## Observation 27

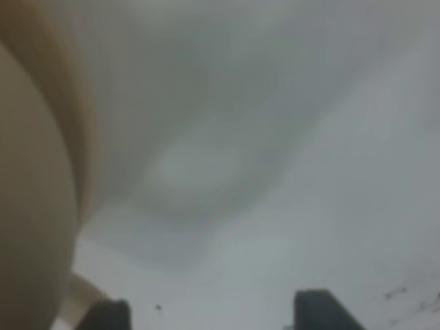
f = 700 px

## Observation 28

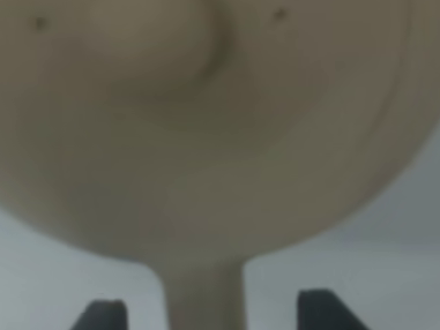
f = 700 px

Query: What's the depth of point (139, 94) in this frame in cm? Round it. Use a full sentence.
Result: In camera coordinates, point (139, 94) has a depth of 13 cm.
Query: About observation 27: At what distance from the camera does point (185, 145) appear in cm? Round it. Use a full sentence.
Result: The range from the camera to point (185, 145) is 15 cm.
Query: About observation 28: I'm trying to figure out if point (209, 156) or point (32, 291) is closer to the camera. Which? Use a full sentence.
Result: Comparing point (209, 156) with point (32, 291), the nearer to the camera is point (209, 156).
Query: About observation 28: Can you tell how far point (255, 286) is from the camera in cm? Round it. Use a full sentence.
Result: Measured from the camera, point (255, 286) is 17 cm away.
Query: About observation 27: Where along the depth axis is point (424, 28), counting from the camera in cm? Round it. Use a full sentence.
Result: The camera sees point (424, 28) at a depth of 14 cm.
